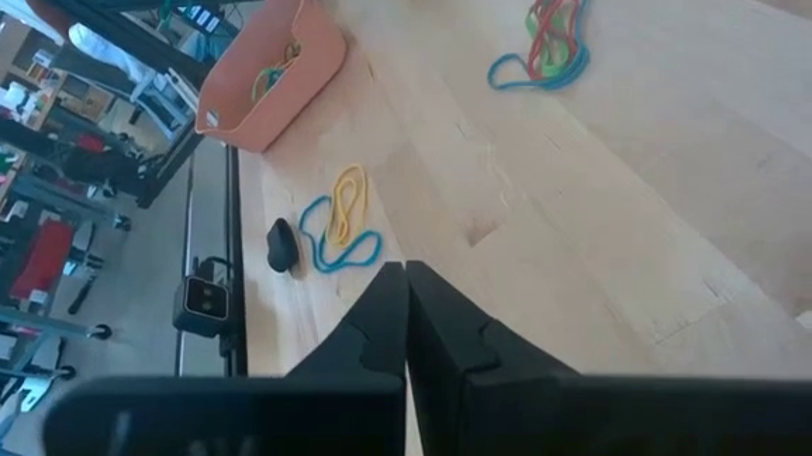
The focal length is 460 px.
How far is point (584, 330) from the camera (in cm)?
21.4
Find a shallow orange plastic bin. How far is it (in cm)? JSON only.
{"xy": [231, 76], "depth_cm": 62.2}
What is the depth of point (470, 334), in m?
0.069
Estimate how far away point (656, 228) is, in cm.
21.0
